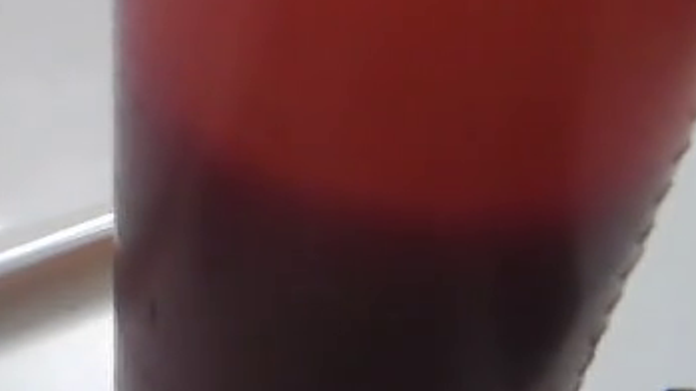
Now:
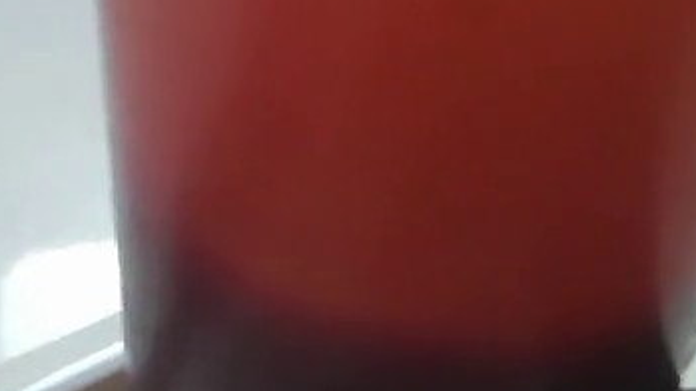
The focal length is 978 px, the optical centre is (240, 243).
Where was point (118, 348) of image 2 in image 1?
[34, 248]
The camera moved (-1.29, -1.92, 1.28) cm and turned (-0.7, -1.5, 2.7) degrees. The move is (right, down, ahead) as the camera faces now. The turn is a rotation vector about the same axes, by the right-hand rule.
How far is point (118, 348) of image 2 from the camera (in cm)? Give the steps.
Match in image 1: (34, 248)
Lens distortion: small
Without the rotation = (34, 248) rotated by (0.7, 1.5, -2.7) degrees = (61, 245)
Disparity in y = 245 − 348 = -103 px
Pixels from centre = 245 − 243 = 2 px
Depth = (focal length × move down − pixels from centre × move ahead) ÷ disparity = (978 × (-1.92) − 2 × 1.28) ÷ (-103) = (-1877.76 − 2.56) ÷ (-103) = -1880.32 ÷ (-103) = 18.3 cm
